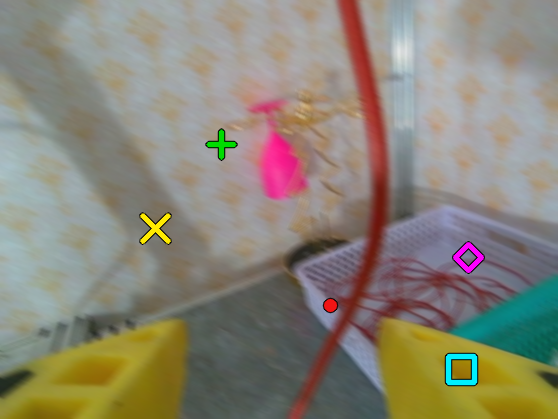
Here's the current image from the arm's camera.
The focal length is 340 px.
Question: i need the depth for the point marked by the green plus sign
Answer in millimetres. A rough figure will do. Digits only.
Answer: 639

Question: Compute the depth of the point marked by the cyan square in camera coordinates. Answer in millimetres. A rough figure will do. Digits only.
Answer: 71

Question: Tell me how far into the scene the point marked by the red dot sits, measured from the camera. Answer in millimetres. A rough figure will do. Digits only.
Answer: 452

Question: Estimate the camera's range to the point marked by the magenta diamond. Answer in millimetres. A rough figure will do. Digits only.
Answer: 615

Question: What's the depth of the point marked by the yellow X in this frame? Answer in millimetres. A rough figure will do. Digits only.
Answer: 646

